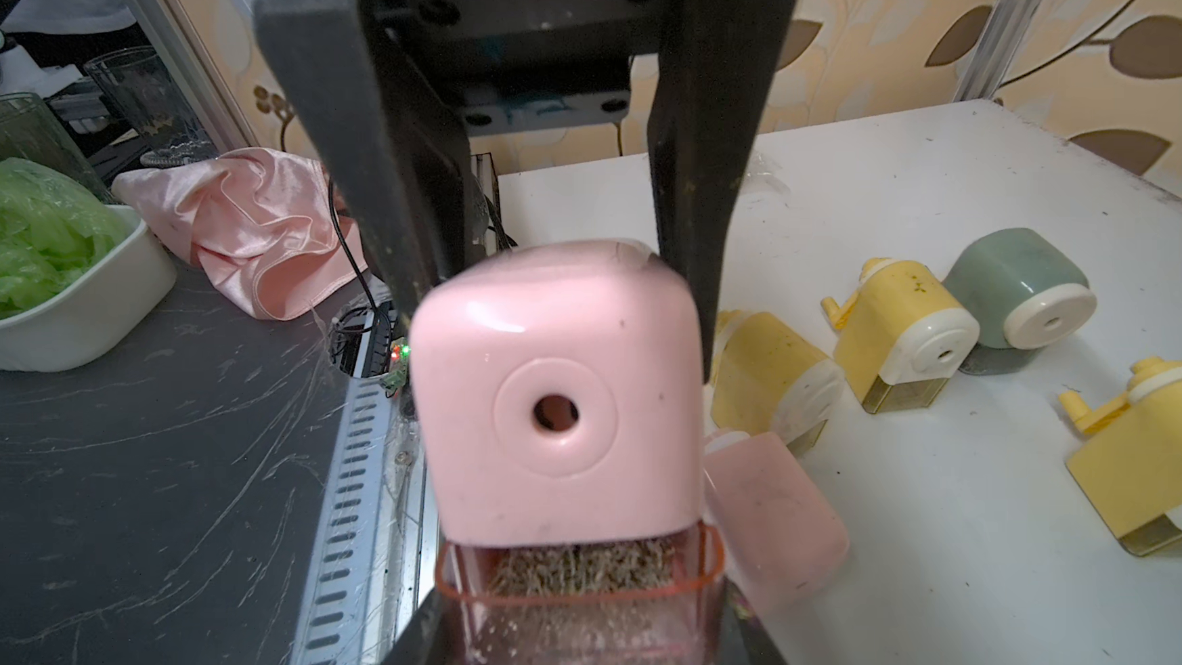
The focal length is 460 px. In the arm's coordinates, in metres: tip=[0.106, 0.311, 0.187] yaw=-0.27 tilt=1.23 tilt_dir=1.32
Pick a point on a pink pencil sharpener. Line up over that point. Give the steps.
Pink pencil sharpener: pixel (556, 366)
Where the gripper would land: (586, 616)
Gap right in the image ≈ -0.002 m
Gap up in the image ≈ 0.022 m
Image right, in the arm's axes = (cos(yaw), sin(yaw)) = (cos(-0.27), sin(-0.27)) = (0.964, -0.267)
Image up, in the arm's axes = (-sin(yaw), cos(yaw)) = (0.267, 0.964)
Move = gap right × image right + gap up × image up = -0.002 × (0.964, -0.267) + 0.022 × (0.267, 0.964) = (0.004, 0.022) m
New position = tip + move = (0.106, 0.311) + (0.004, 0.022) = (0.110, 0.333) m
Distance to move = √(0.004² + 0.022²) = 0.022 m
Lined up before moving (within 0.02 m)? 0.022 ≥ 0.02, so no
